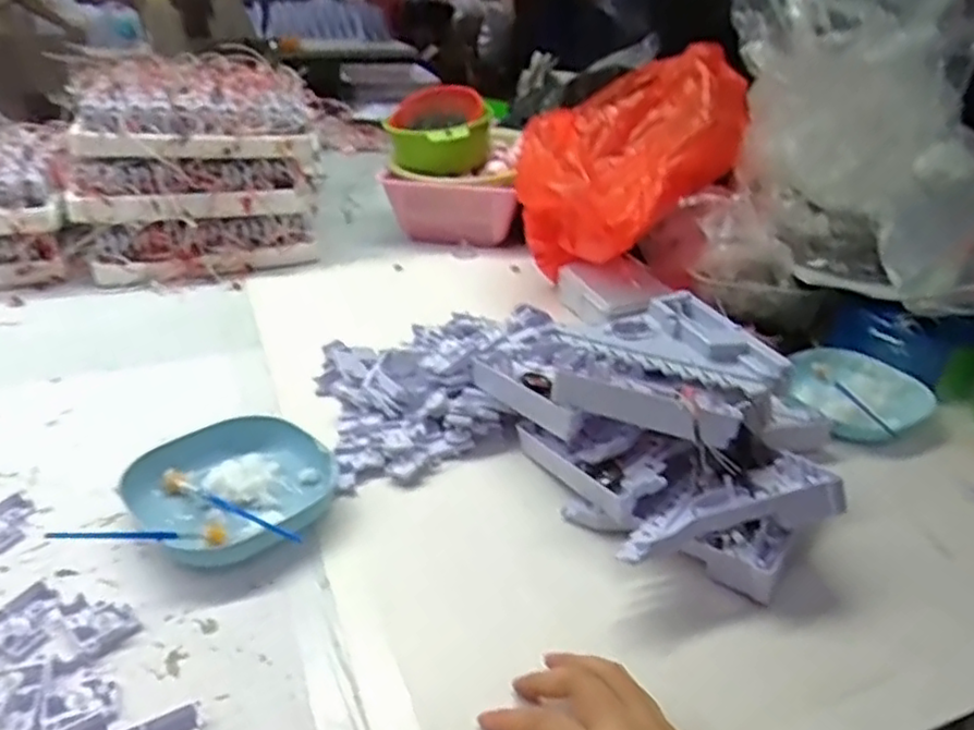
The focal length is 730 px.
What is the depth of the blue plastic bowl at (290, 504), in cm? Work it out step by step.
Opposite edges: (145, 528), (321, 444)
True span ≈ 15.0 cm
Span in pixels = √((321 - 145)² + (528 - 444)²) = 195 px
Depth = focal length · true span / span in pixels = 730 · 15.0 / 195 = 56.2 cm
